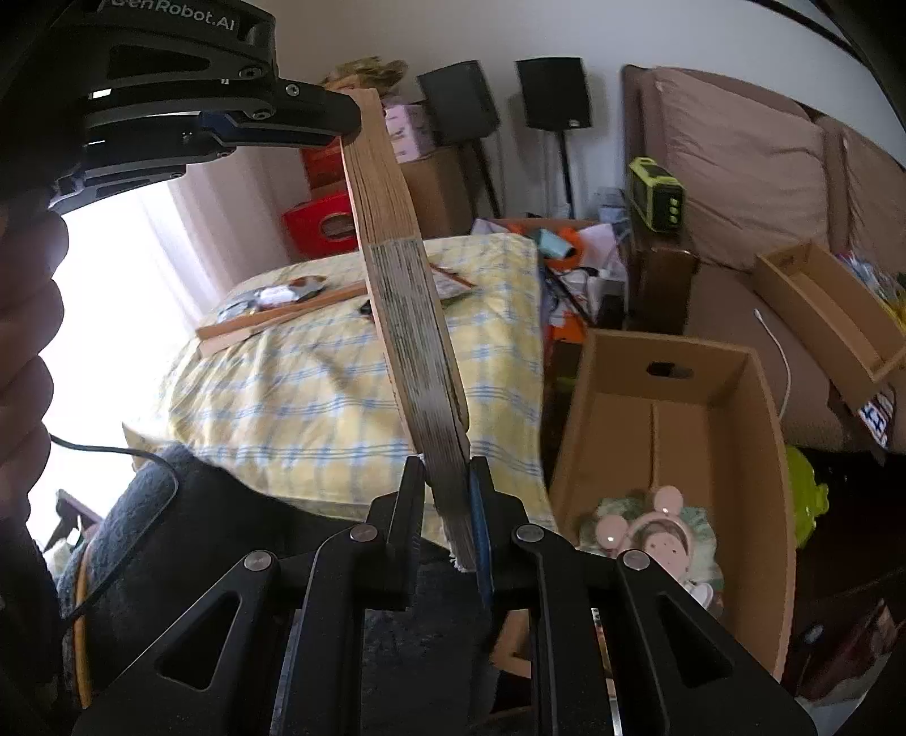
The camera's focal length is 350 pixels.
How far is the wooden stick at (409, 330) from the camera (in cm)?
12.2
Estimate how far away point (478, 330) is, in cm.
30.5
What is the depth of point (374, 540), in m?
0.072
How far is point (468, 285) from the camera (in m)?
0.336
